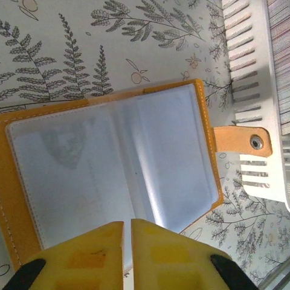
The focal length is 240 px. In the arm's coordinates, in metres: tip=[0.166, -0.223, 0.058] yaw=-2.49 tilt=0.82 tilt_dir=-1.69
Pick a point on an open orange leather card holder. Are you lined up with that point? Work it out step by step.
Open orange leather card holder: at (110, 163)
Going straight down, the gripper lands at: (88, 218)
Gap right in the picture ≈ 0.012 m
Gap up in the picture ≈ 0.027 m
Picture right, in the arm's axes = (cos(yaw), sin(yaw)) = (cos(-2.49), sin(-2.49)) = (-0.795, -0.606)
Picture up, in the arm's axes = (-sin(yaw), cos(yaw)) = (0.606, -0.795)
Move = gap right × picture right + gap up × picture up = 0.012 × (-0.795, -0.606) + 0.027 × (0.606, -0.795) = (0.007, -0.029) m
New position = tip + move = (0.166, -0.223) + (0.007, -0.029) = (0.173, -0.252) m
Distance to move = √(0.007² + (-0.029)²) = 0.030 m
Lined up (within 0.02 m)? 0.030 ≥ 0.02, so no
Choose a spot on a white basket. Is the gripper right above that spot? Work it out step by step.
White basket: at (248, 90)
Going straight down, the gripper lands at: (88, 218)
Gap right in the picture ≈ 0.148 m
Gap up in the picture ≈ 0.091 m
Picture right, in the arm's axes = (cos(yaw), sin(yaw)) = (cos(-2.49), sin(-2.49)) = (-0.795, -0.606)
Picture up, in the arm's axes = (-sin(yaw), cos(yaw)) = (0.606, -0.795)
Move = gap right × picture right + gap up × picture up = 0.148 × (-0.795, -0.606) + 0.091 × (0.606, -0.795) = (-0.063, -0.162) m
New position = tip + move = (0.166, -0.223) + (-0.063, -0.162) = (0.103, -0.385) m
Distance to move = √((-0.063)² + (-0.162)²) = 0.174 m
Lined up (within 0.02 m)? 0.174 ≥ 0.02, so no
